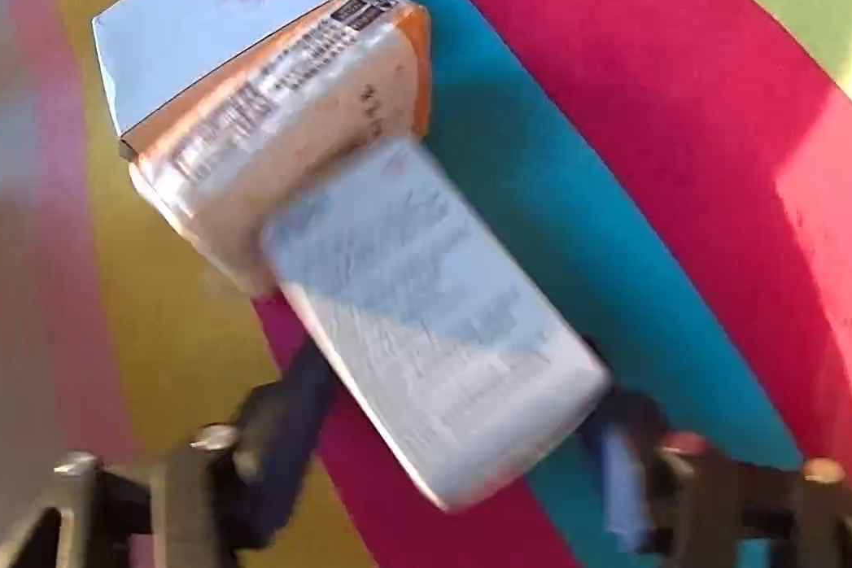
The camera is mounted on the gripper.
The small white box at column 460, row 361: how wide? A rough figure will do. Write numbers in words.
thirty-four millimetres

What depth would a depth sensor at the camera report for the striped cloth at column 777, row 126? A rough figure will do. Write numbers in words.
one hundred two millimetres

